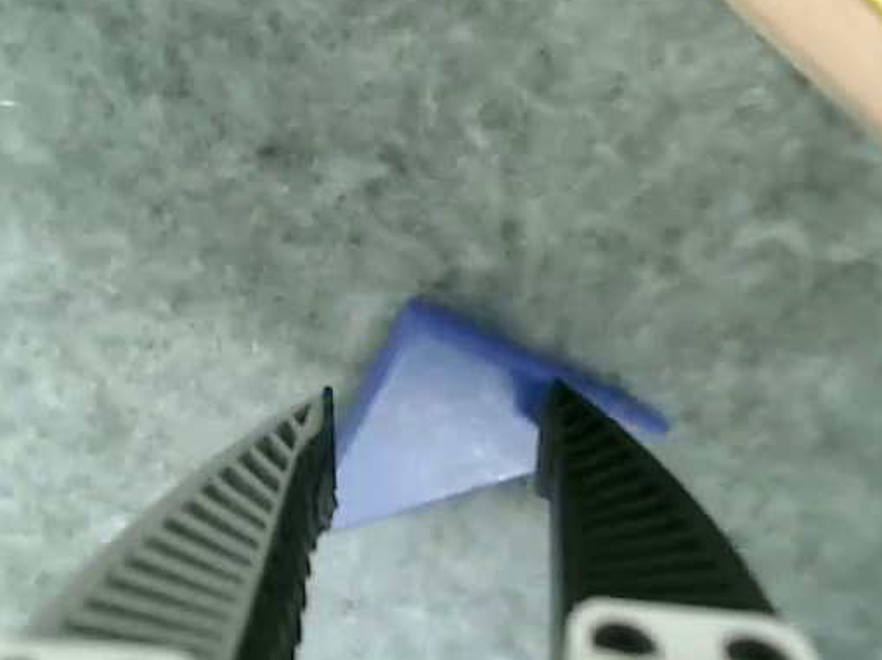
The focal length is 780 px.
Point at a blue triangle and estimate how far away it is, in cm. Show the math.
Position in the image: (444, 404)
Opposite edges: (451, 311), (502, 482)
Apparent span = sqrt((502 - 451)^2 + (482 - 311)^2) = 178 px
Actual span: about 2.9 cm
Distance = focal length * actual span / apparent span = 780 * 2.9 / 178 = 12.7 cm
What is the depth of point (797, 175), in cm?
11.6
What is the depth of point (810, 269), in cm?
12.1
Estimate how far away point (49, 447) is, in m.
0.138
